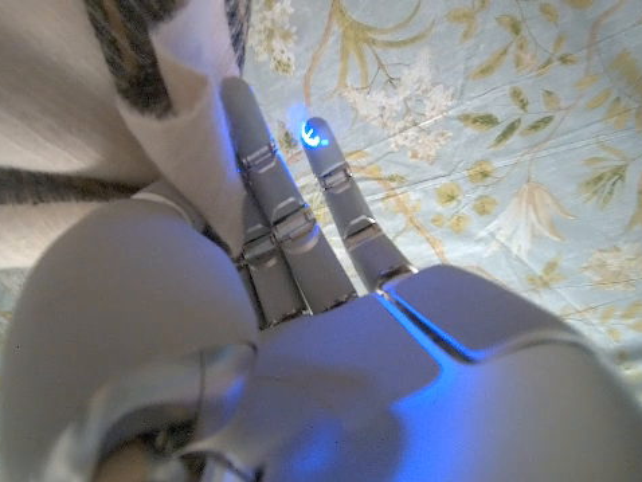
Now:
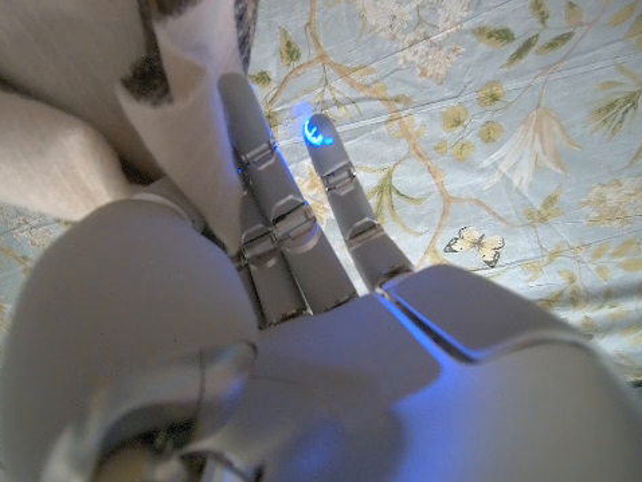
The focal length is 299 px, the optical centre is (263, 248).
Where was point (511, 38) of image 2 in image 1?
[494, 122]
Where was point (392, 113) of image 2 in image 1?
[388, 191]
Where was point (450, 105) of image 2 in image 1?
[443, 182]
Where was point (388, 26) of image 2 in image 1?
[379, 115]
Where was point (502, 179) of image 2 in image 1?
[501, 247]
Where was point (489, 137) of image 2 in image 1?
[484, 210]
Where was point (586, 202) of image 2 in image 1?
[587, 266]
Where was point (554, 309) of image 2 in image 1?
hidden
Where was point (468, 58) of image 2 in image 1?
[455, 141]
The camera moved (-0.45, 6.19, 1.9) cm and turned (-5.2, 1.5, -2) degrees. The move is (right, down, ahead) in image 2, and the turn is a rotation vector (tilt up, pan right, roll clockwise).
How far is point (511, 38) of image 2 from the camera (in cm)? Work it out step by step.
In image 1: (494, 122)
Lens distortion: small, but non-square pixels can throw off triangulation
Depth ≈ 37.5 cm
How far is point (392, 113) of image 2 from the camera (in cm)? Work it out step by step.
In image 1: (388, 191)
Lens distortion: small, but non-square pixels can throw off triangulation
Depth ≈ 41.7 cm
